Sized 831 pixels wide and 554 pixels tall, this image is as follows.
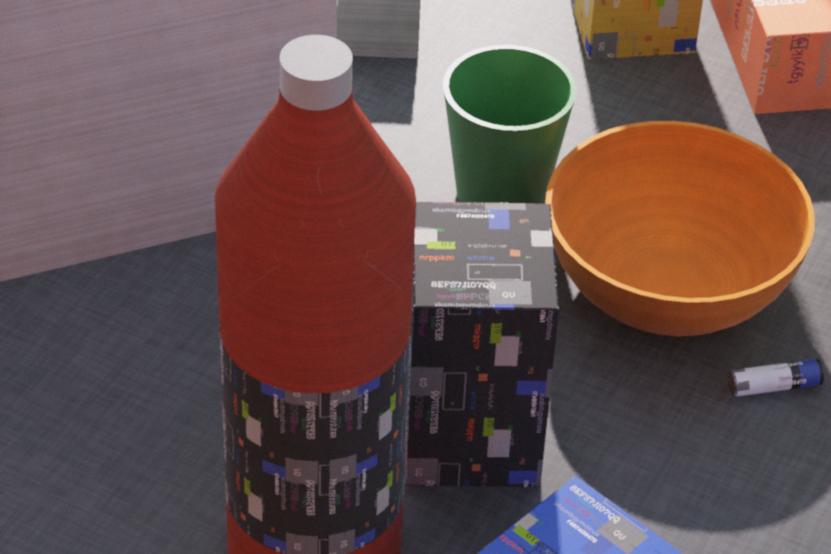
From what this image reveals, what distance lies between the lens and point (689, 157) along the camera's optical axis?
52.96 inches

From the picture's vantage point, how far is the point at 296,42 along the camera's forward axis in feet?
3.207

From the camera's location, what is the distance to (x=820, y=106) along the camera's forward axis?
4.732 ft

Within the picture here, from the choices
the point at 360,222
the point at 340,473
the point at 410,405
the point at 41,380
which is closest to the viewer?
the point at 360,222

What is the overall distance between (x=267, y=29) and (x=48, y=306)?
19.8 centimetres

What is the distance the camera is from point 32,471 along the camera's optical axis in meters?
1.214

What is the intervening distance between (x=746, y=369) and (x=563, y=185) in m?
0.147

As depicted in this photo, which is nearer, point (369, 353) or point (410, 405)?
point (369, 353)

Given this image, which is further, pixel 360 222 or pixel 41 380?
pixel 41 380

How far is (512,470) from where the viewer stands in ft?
3.959

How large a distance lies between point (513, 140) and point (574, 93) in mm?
47

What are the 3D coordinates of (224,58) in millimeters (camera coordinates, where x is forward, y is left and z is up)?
(1264, 103, 118)

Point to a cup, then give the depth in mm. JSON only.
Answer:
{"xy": [506, 101], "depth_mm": 1368}

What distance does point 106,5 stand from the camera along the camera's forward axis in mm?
1212

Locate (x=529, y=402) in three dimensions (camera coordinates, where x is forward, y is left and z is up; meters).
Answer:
(1.171, -0.057, -0.063)

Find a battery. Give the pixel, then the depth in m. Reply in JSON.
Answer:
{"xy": [776, 377], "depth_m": 1.262}

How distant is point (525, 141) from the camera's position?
4.279ft

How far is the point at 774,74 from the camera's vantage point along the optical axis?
1.418 metres

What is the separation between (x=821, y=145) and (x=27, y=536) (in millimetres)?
542
